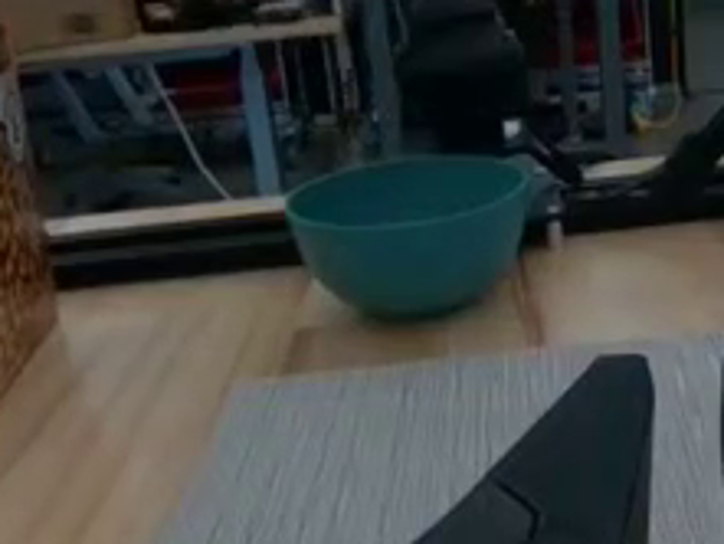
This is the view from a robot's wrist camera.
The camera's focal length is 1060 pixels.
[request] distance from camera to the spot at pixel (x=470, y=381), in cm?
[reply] 56.8 cm.
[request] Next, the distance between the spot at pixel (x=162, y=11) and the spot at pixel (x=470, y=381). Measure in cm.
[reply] 271.7 cm.
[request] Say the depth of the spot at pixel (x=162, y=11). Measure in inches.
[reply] 122.1 in.
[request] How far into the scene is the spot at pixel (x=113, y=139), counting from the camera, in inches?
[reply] 166.6 in.
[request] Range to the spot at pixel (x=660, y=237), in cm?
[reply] 73.6 cm.
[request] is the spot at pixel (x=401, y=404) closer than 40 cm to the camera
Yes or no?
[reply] No.
